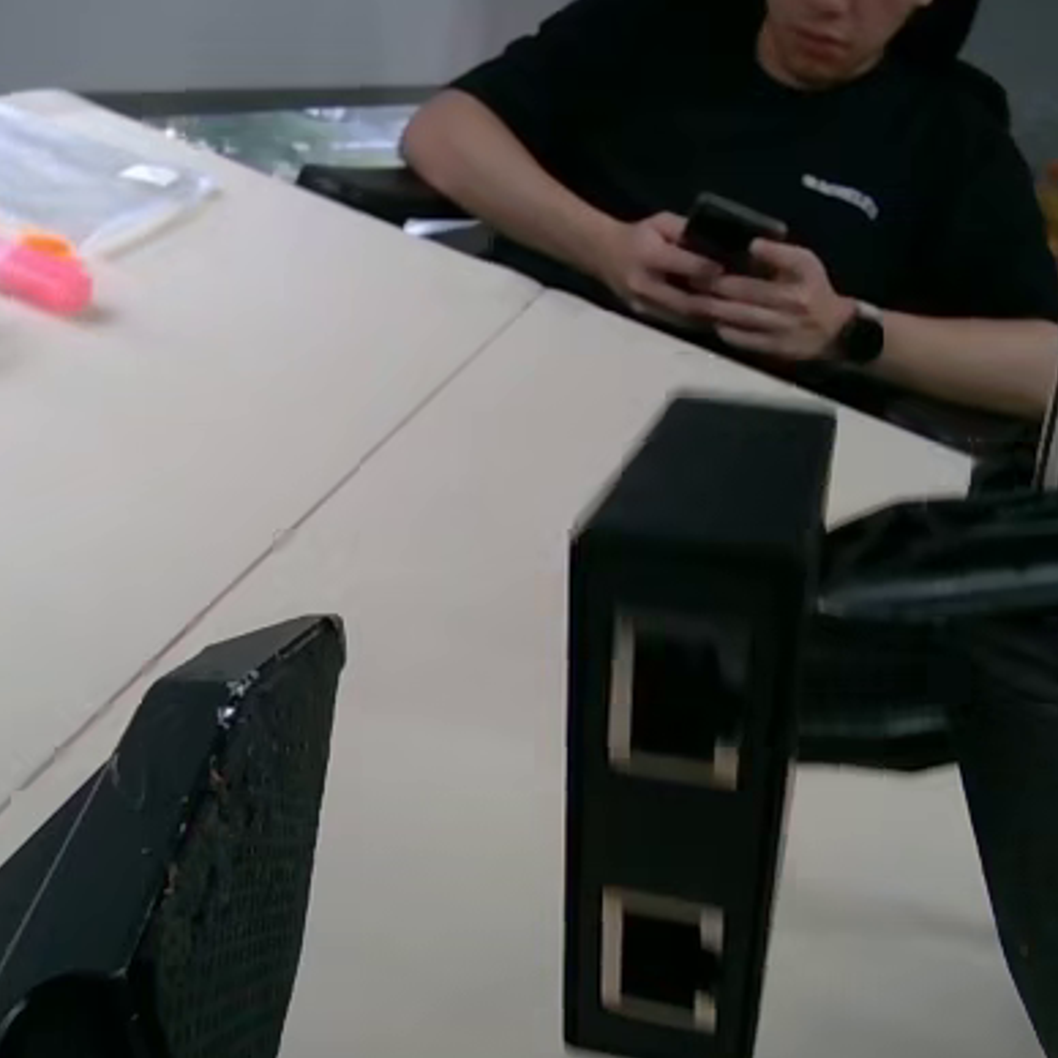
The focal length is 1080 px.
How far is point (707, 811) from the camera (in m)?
0.099
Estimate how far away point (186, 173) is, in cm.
69.0
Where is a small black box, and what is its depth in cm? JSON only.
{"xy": [693, 560], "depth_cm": 9.2}
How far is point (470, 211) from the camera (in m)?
0.970
